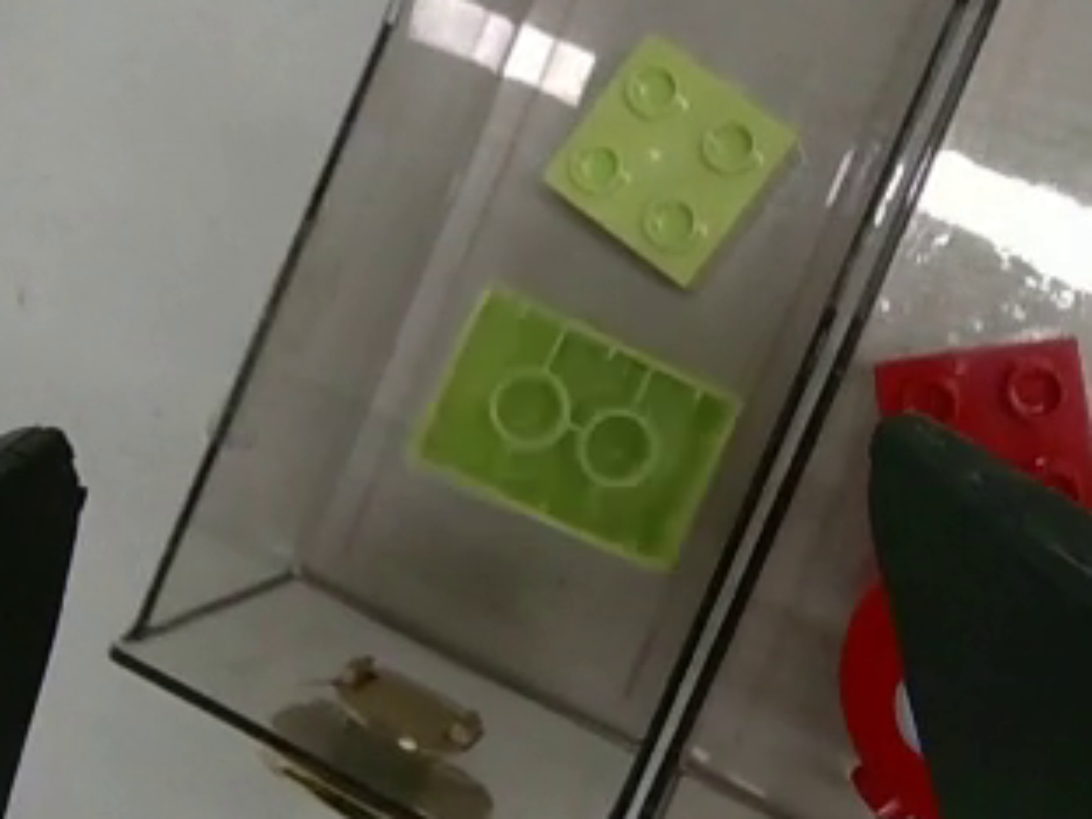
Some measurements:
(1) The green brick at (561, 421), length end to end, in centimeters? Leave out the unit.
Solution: 4.8
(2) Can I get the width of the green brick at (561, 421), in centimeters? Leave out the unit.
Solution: 3.2
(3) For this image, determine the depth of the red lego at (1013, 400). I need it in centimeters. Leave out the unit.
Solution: 21.4
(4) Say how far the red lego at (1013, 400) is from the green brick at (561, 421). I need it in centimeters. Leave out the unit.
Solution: 7.3
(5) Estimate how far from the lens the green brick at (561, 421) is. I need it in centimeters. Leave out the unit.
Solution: 23.5
